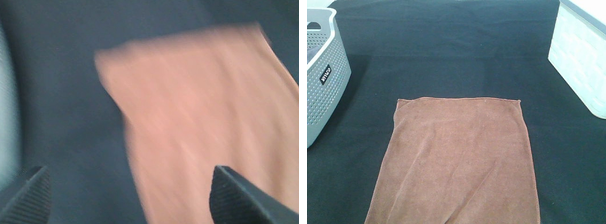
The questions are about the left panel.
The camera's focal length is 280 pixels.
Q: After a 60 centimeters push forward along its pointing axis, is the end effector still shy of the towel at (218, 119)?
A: No.
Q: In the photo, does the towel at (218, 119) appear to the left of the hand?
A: No.
